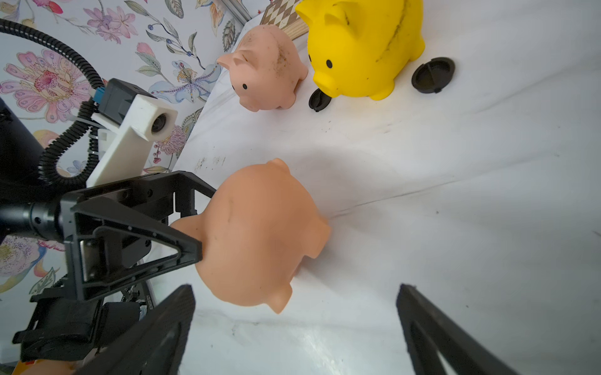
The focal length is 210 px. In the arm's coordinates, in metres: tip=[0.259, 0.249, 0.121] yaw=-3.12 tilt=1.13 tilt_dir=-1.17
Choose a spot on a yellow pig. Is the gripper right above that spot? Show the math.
Yellow pig: pixel (363, 48)
Spot straight below the gripper: (378, 306)
Offset right in the image ~ 0.050 m, ignoring height (the point only appears left of the landing spot because of the viewpoint)
Offset up in the image ~ 0.176 m
Image right, in the arm's axes = (cos(yaw), sin(yaw)) = (cos(-3.12), sin(-3.12)) = (-1.000, -0.022)
Image up, in the arm's axes = (-sin(yaw), cos(yaw)) = (0.022, -1.000)
Move = offset right * image right + offset up * image up = 0.050 * (-1.000, -0.022) + 0.176 * (0.022, -1.000) = (-0.046, -0.177) m
Goal = tip + move = (0.259, 0.249) + (-0.046, -0.177) = (0.213, 0.072) m
Length of the move = sqrt((-0.046)**2 + (-0.177)**2) = 0.183 m
Lined up (within 0.02 m)? 0.183 >= 0.02, so no
